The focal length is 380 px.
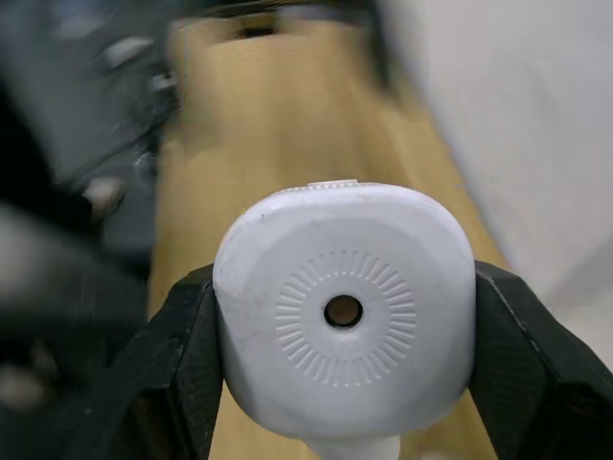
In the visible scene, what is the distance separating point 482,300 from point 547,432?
1.00 inches

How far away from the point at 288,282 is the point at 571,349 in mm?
51

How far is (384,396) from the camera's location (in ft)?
0.263

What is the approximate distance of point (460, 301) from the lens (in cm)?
7.8

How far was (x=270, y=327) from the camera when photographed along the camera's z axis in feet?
0.261

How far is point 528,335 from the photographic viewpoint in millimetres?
63

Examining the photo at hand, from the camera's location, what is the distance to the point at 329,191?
8.0 cm

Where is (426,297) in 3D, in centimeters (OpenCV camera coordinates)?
(2.5, 1.5, 7.8)

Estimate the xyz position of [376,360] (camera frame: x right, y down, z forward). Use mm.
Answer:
(15, 28, 80)

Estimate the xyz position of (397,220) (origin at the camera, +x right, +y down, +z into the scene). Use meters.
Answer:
(0.019, -0.001, 0.078)

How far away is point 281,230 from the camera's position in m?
0.078

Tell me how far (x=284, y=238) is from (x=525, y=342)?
47 mm

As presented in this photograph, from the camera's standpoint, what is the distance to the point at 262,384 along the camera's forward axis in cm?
8.1

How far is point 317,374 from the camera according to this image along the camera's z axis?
80 mm

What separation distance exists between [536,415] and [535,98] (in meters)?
0.358

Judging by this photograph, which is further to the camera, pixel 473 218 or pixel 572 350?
pixel 473 218

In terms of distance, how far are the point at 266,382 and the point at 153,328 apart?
2.7cm

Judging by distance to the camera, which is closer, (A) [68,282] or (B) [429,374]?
(B) [429,374]

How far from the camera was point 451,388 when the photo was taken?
3.17 inches

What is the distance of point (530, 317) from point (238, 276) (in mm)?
56
